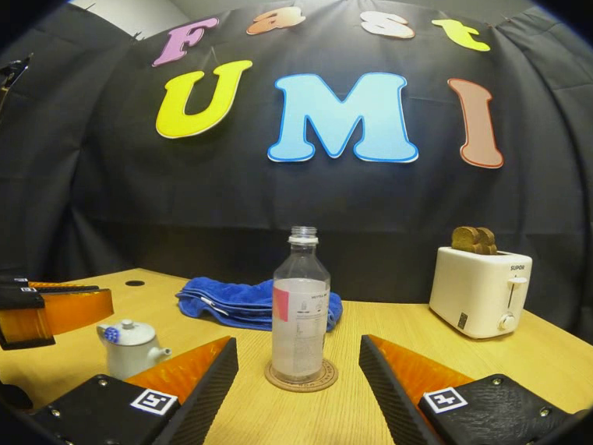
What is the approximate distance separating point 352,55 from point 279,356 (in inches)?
29.26

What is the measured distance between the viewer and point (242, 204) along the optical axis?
56.9 centimetres

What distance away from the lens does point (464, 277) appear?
0.327 meters

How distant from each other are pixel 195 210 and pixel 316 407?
22.11 inches

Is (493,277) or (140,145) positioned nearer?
(493,277)

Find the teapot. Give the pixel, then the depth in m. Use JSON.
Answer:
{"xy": [132, 347], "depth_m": 0.152}

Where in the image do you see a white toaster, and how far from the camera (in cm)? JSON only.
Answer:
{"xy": [478, 291], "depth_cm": 28.4}

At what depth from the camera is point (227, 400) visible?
0.573ft

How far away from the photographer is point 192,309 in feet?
1.306

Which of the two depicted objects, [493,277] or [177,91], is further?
[177,91]

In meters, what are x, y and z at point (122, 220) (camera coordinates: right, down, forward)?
(-0.533, -0.013, 0.634)

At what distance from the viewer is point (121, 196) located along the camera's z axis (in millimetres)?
633

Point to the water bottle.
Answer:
(301,308)

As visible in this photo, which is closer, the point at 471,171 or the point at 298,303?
the point at 298,303

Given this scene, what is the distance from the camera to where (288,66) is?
21.79 inches

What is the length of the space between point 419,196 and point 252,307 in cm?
40.5

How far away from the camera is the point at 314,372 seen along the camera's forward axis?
213mm

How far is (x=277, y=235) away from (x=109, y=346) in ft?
1.408

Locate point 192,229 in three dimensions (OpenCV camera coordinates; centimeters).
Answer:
(-27.1, 1.8, 61.0)

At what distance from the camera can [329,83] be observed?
20.67 inches
